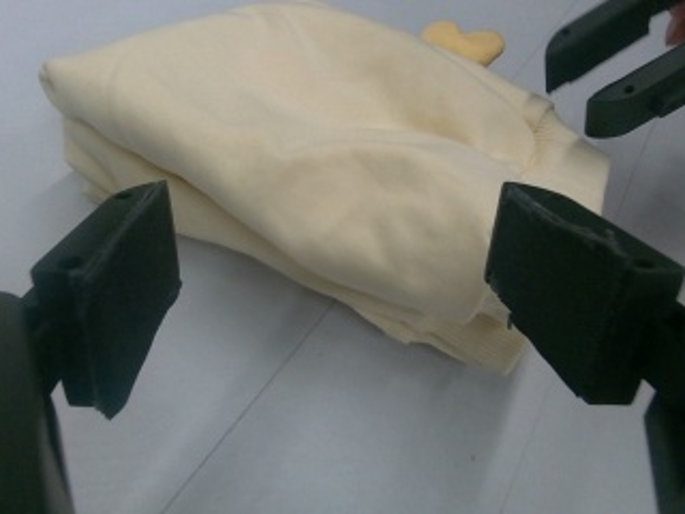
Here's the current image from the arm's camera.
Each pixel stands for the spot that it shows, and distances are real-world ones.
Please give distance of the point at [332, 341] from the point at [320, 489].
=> 5.5 cm
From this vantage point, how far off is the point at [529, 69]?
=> 33.3 cm
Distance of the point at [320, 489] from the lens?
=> 15.8 cm
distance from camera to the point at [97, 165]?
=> 17.9 cm
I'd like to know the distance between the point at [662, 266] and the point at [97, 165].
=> 18.4 cm
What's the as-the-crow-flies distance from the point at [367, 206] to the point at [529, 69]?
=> 25.4 cm
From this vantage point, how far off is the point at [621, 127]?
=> 17.5 cm
